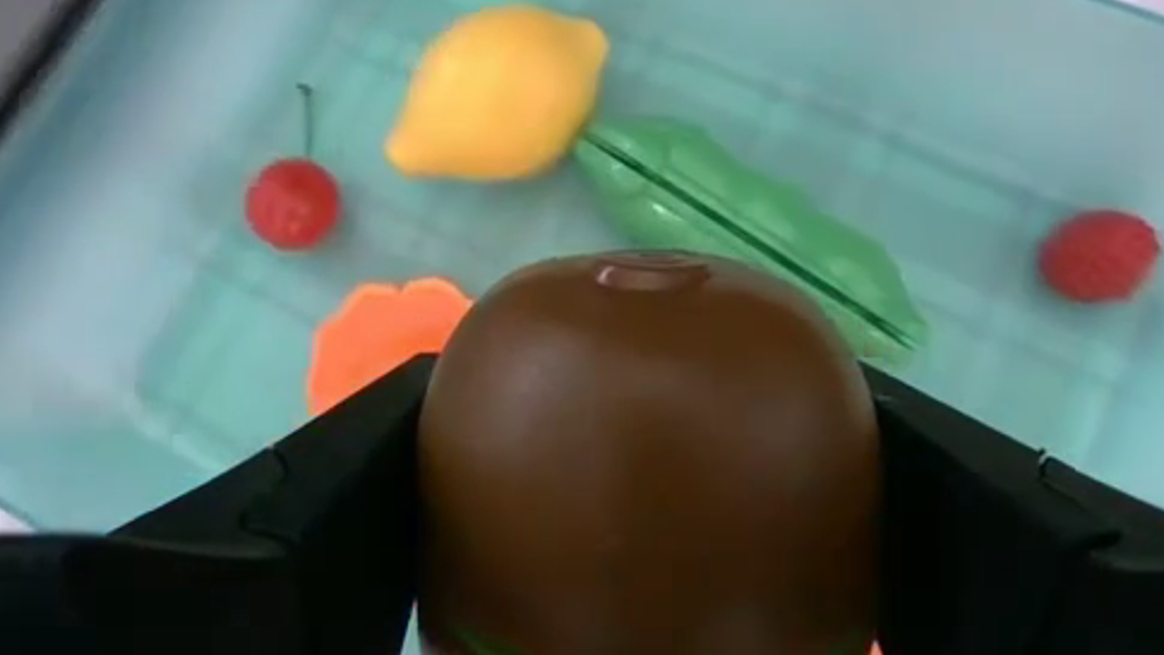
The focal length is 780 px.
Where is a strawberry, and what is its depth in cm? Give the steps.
Location: (1098, 253)
Edge pixels: (1096, 212), (1102, 301)
Span in pixels = sqrt((1102 - 1096)**2 + (301 - 212)**2) = 89 px
True span ~ 2.2 cm
Depth = focal length * true span / span in pixels = 780 * 2.2 / 89 = 19.3 cm
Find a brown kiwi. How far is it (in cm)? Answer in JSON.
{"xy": [646, 457], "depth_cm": 6.8}
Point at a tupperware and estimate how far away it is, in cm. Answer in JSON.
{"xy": [75, 339], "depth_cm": 22.2}
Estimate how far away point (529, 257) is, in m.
0.216
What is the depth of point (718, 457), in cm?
6.8
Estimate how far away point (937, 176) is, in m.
0.212
